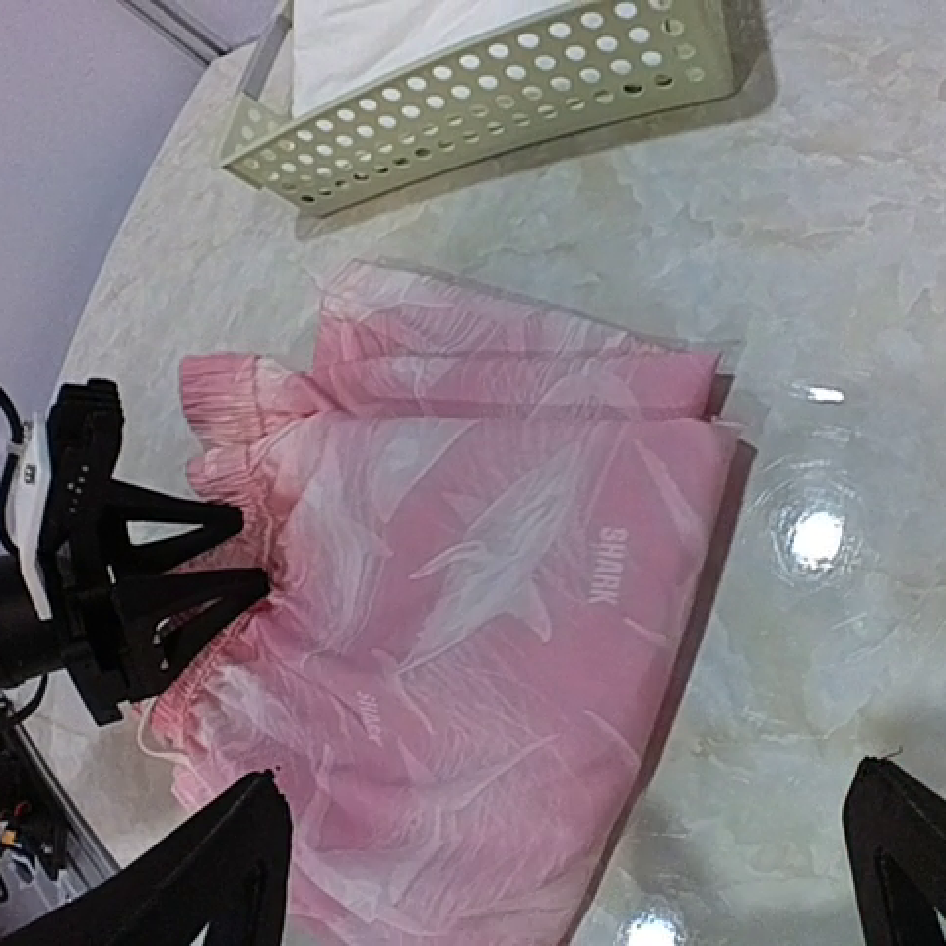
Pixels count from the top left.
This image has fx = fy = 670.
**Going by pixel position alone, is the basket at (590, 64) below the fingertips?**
No.

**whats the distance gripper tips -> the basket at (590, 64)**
I estimate 28.8 cm.

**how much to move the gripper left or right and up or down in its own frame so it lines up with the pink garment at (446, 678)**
Move the gripper 4.2 cm left and 8.1 cm down.

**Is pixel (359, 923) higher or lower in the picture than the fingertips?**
Pixel (359, 923) is lower in the picture.

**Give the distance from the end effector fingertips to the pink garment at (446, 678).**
Around 15.0 cm, I'd say.

